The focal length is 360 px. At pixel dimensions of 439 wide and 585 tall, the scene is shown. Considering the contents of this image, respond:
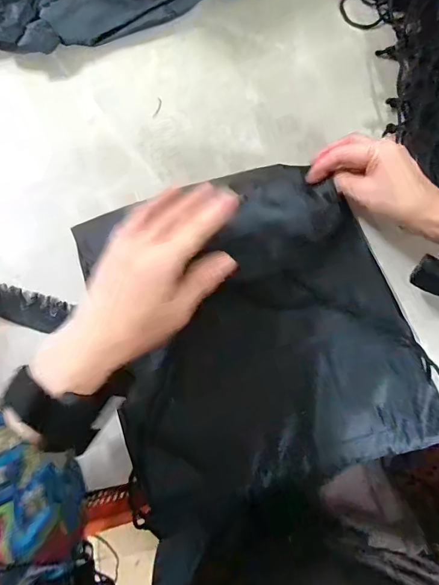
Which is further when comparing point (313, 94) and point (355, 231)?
point (313, 94)

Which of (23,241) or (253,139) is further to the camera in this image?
(253,139)

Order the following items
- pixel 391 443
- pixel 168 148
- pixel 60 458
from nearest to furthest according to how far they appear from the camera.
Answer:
pixel 60 458 < pixel 391 443 < pixel 168 148

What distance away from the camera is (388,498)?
1.646 ft

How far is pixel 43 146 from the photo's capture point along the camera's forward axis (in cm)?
37.9

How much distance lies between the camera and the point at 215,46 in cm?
42.1

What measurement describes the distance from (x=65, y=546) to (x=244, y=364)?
19.7 centimetres

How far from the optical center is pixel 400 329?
0.362m

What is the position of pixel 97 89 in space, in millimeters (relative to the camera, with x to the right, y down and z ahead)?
(-151, -251, 405)

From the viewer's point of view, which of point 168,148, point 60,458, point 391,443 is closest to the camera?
point 60,458

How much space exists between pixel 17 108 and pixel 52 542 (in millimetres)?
424

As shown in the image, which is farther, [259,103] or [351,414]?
[259,103]

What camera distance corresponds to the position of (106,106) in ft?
1.310

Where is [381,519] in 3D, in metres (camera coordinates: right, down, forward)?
(0.181, 0.252, 0.466)

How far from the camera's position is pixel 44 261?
36.3 centimetres

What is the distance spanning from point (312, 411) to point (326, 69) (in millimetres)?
402

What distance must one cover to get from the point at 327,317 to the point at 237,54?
1.109ft

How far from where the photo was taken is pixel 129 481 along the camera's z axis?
33.1 centimetres

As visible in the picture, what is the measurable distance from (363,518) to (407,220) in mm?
335

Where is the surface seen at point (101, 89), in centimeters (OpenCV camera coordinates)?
(-14.6, -25.1, 40.4)

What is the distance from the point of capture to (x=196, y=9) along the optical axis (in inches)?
16.80

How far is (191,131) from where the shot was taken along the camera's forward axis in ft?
1.310

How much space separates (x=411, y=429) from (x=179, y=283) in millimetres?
245
